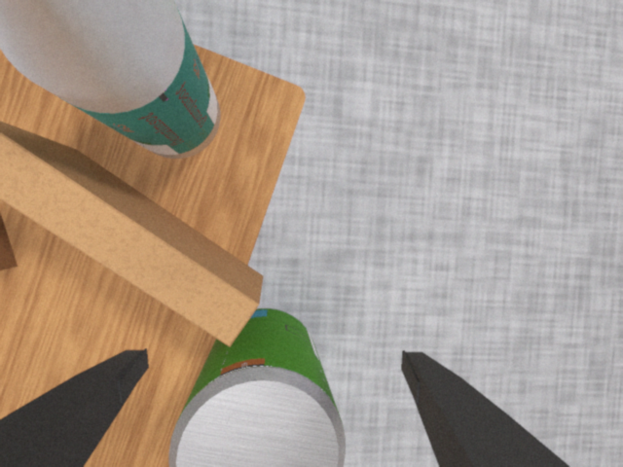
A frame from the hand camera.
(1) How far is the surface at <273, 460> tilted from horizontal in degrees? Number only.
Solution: 0
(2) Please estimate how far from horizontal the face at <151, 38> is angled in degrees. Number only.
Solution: 63
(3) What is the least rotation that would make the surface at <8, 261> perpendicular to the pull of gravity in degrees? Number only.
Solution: 90
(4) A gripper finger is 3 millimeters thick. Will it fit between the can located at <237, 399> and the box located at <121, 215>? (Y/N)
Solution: Y
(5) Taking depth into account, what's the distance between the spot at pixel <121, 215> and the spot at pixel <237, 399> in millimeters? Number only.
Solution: 93
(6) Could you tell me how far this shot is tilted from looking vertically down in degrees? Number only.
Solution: 7
